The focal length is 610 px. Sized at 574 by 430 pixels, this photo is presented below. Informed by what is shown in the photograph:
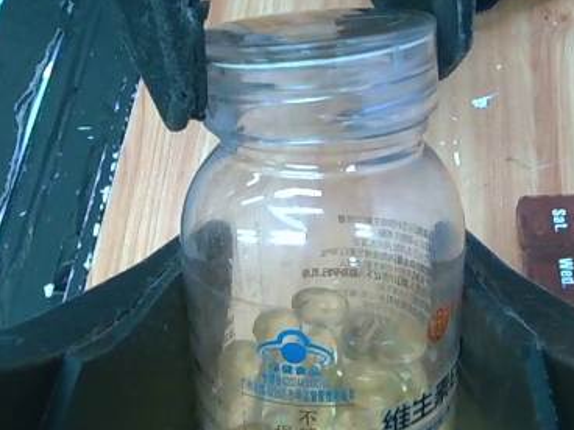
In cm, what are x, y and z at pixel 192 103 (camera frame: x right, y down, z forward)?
(-1.4, -1.6, 9.0)

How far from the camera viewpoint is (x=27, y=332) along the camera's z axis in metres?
0.086

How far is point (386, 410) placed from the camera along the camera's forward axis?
0.321 ft

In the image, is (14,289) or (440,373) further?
(14,289)

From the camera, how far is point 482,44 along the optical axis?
14.85 inches

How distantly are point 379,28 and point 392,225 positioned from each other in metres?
0.029

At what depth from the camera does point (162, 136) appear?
396 mm

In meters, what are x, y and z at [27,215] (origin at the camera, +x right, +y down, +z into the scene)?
(-0.158, -0.001, 0.394)

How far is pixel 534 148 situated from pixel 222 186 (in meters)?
0.301

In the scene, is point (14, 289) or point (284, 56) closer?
point (284, 56)

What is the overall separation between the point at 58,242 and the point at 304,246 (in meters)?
0.327

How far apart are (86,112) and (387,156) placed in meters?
0.360

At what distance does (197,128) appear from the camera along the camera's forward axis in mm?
393

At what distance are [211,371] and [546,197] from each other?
0.860 feet

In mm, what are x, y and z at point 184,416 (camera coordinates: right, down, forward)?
(-18, 37, 118)

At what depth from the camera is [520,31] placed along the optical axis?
1.231 ft

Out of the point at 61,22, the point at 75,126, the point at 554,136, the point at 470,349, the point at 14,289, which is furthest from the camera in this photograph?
the point at 61,22

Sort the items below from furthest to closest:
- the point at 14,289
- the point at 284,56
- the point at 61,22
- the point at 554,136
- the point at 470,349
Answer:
the point at 61,22
the point at 14,289
the point at 554,136
the point at 470,349
the point at 284,56

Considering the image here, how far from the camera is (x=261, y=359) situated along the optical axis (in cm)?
9.6

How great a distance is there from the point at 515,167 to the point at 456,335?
0.269 metres

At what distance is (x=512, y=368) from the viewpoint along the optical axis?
0.076 m

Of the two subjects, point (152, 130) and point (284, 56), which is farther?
point (152, 130)

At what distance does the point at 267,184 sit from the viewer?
0.090 m
